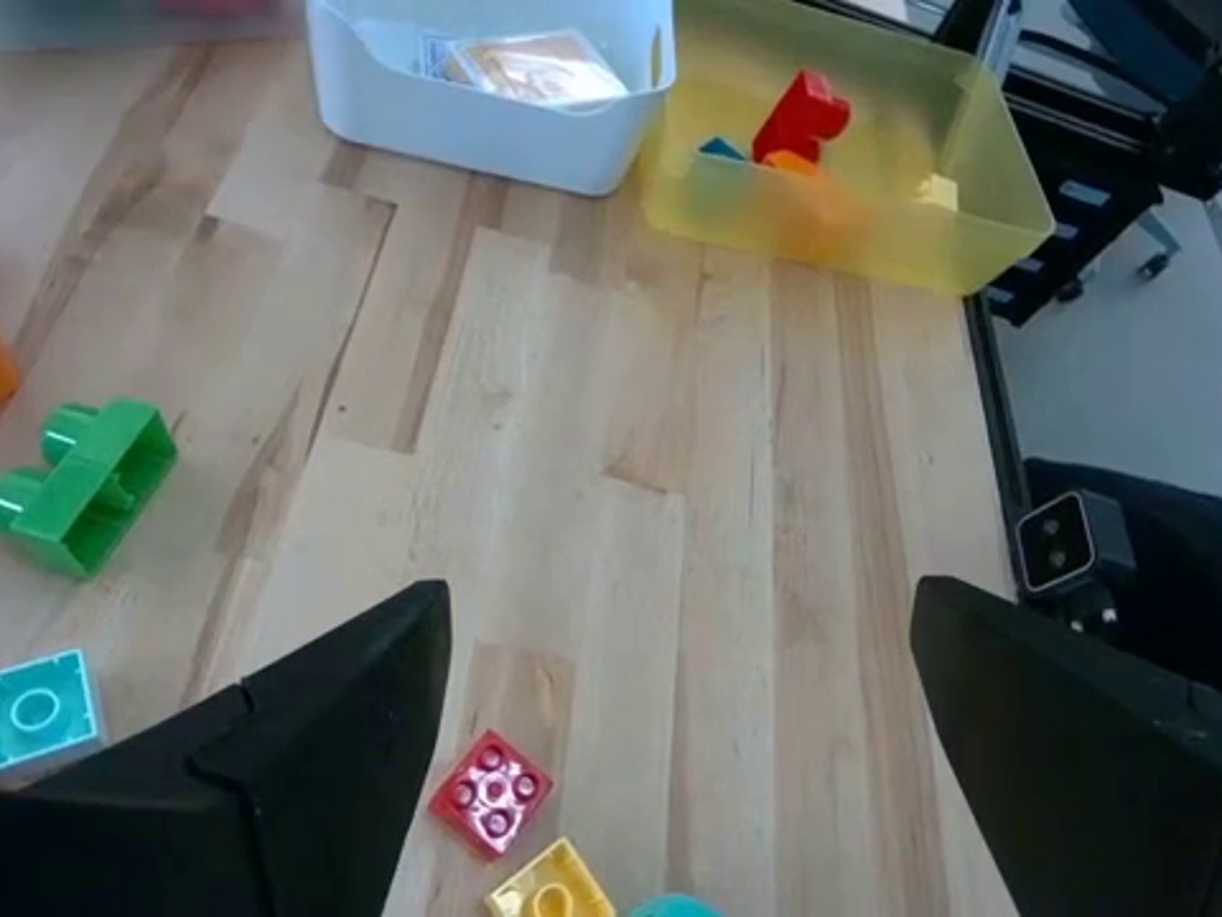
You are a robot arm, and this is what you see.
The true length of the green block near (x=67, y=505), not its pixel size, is 6.5 cm.
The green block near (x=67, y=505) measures 4.2 cm across.
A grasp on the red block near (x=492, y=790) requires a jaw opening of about 3.1 cm.
